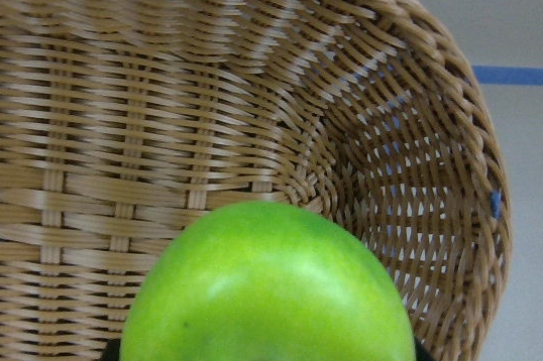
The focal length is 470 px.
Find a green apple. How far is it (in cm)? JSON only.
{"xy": [267, 319], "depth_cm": 12.1}
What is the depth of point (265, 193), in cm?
23.4
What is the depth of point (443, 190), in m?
0.206
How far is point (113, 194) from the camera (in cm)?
21.8
